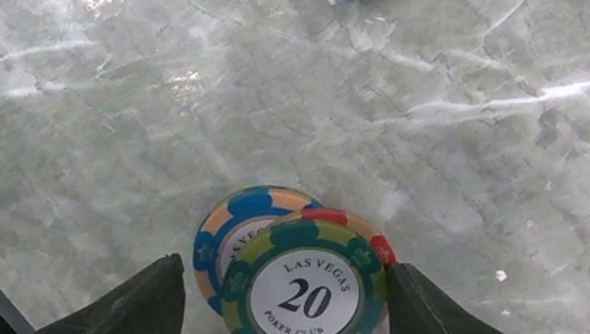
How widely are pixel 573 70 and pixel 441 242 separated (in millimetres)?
51

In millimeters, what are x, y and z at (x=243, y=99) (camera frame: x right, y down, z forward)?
(-12, -16, 150)

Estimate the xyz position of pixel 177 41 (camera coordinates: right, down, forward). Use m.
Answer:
(-0.027, -0.029, 0.148)

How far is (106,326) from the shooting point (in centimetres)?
9.9

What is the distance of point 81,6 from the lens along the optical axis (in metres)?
0.147

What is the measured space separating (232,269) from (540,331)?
8.4cm

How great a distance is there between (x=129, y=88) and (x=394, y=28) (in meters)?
0.064

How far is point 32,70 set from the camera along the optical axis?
153 millimetres

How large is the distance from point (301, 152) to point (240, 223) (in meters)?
0.023

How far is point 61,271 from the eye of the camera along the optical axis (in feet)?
0.554

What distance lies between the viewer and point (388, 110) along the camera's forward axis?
5.83 inches

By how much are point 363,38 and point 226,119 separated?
1.48 inches

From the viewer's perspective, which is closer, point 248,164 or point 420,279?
point 420,279

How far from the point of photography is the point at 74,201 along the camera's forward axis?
0.162m

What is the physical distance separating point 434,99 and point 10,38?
0.331 ft

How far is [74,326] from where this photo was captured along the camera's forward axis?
99 millimetres

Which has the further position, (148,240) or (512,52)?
(148,240)

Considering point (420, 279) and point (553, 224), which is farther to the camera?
point (553, 224)

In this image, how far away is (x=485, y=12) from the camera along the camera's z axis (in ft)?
0.458

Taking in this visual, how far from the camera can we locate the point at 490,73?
143 mm

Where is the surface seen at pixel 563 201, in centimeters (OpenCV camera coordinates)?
(6.5, 0.8, 15.1)
